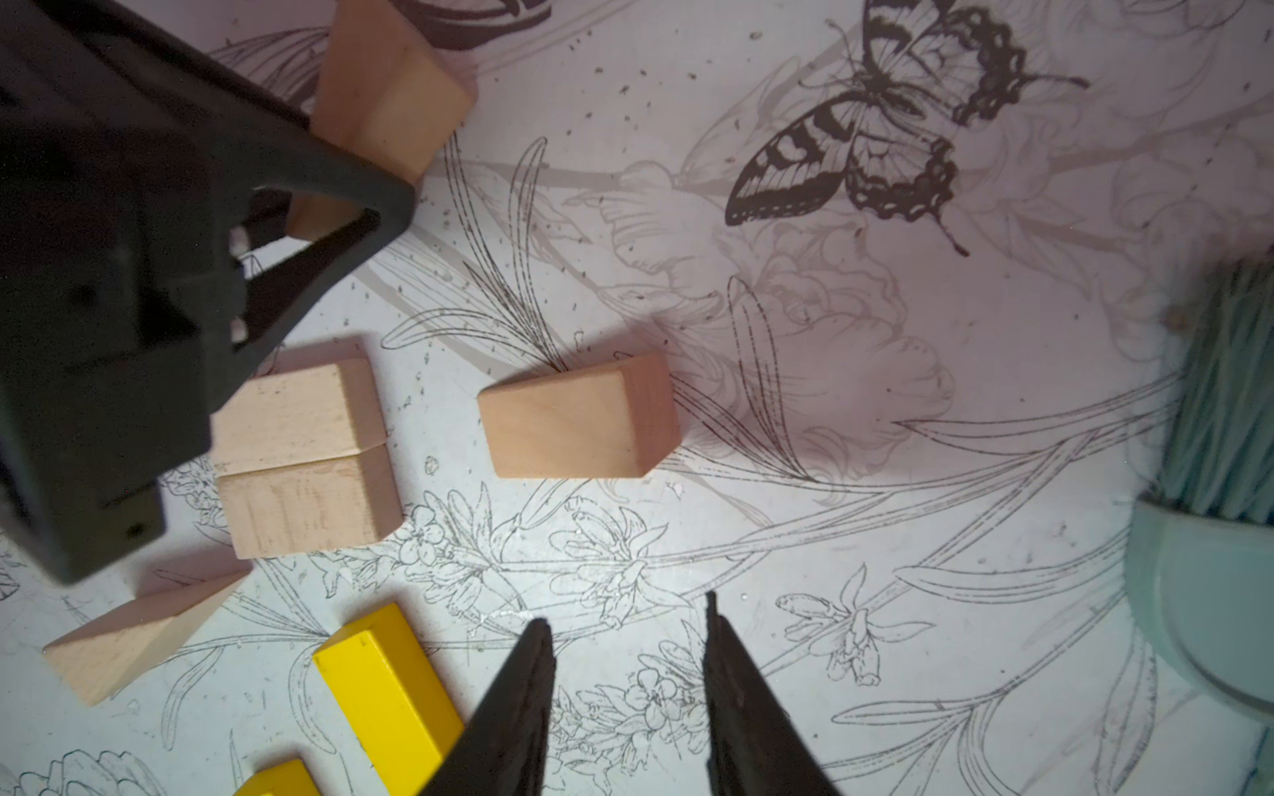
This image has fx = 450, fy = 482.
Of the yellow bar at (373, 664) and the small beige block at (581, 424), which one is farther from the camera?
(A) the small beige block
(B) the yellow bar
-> B
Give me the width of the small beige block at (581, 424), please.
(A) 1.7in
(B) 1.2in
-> B
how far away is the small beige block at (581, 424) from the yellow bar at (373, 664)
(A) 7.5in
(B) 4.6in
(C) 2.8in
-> B
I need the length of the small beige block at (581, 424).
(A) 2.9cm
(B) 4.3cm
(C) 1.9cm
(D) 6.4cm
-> D
